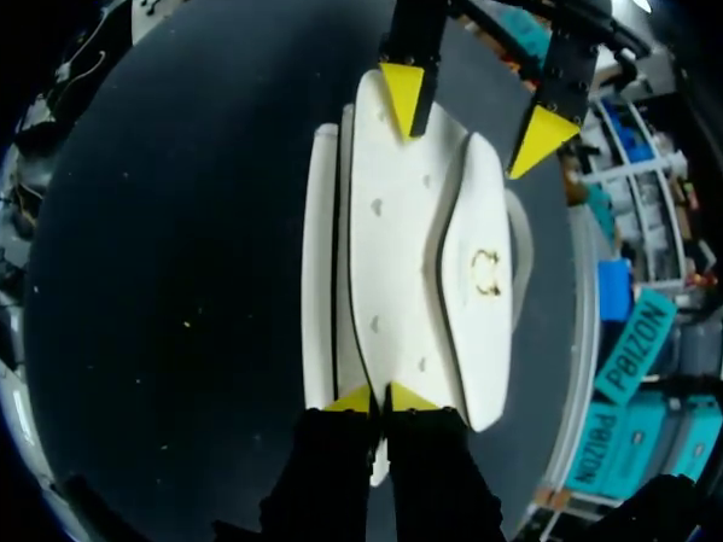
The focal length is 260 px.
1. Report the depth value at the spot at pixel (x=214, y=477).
95 millimetres
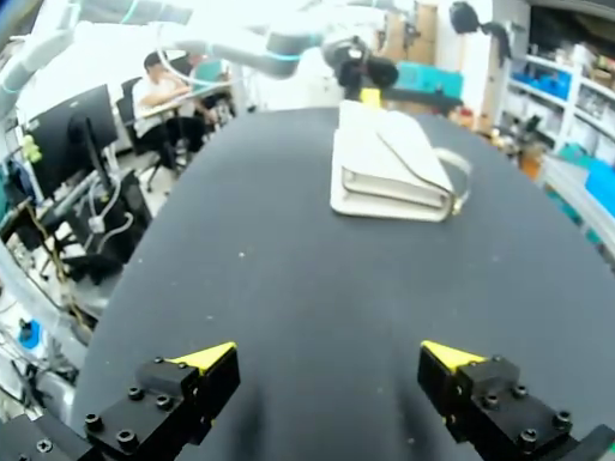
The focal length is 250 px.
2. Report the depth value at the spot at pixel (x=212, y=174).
397 millimetres
